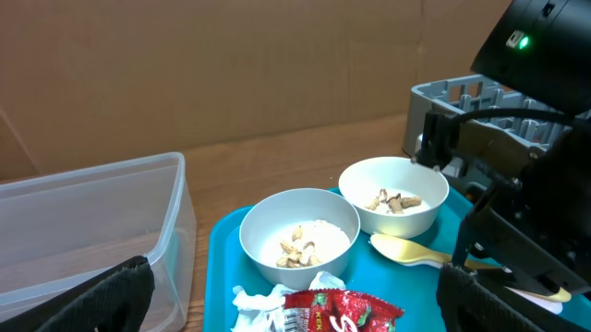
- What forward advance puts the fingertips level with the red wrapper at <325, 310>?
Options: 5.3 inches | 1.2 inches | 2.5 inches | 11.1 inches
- 2.5 inches
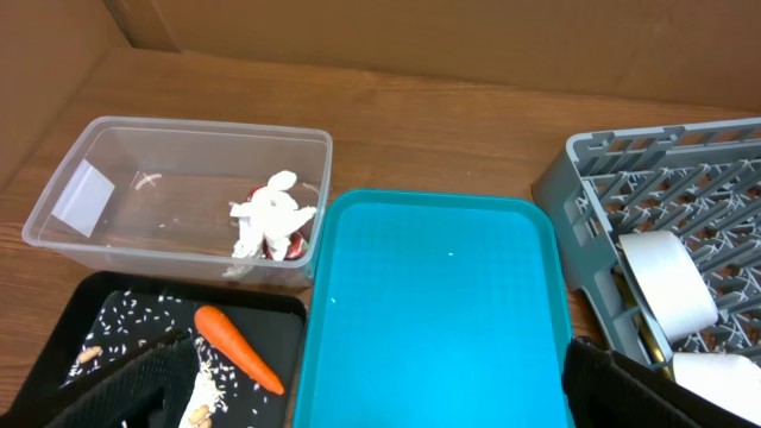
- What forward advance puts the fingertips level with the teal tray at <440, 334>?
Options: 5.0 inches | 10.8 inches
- 10.8 inches
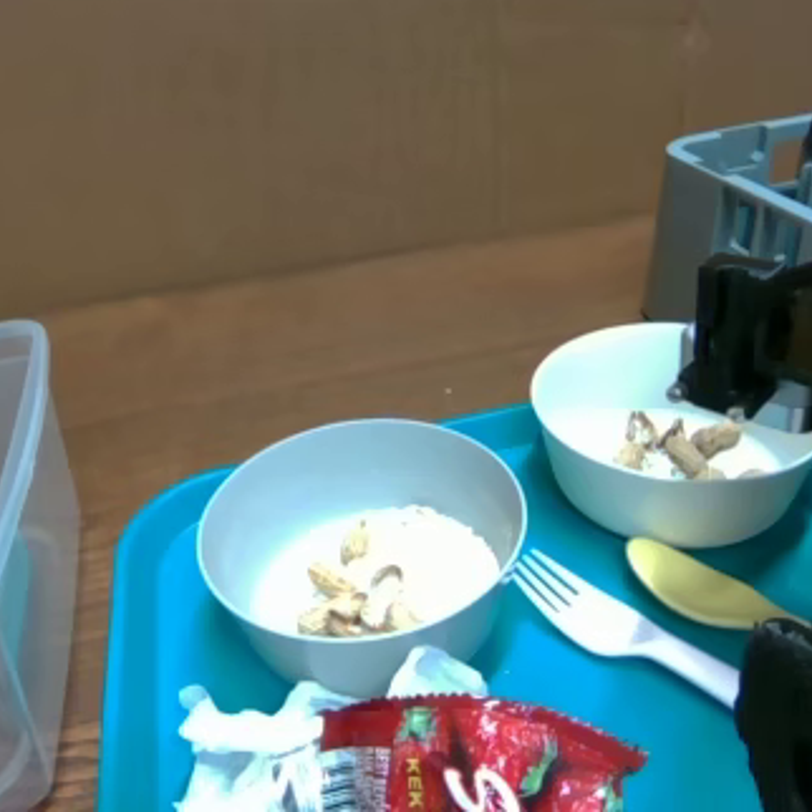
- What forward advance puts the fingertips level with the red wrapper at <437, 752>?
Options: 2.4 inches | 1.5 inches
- 2.4 inches
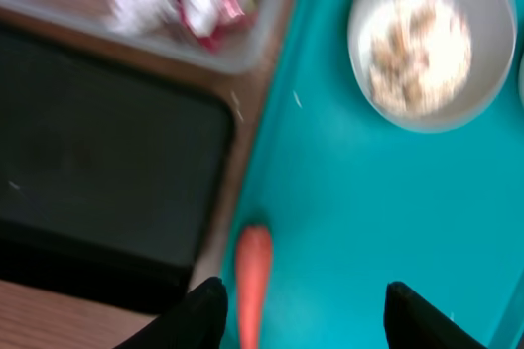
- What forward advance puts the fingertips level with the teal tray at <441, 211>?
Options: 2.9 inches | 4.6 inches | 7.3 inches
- 7.3 inches
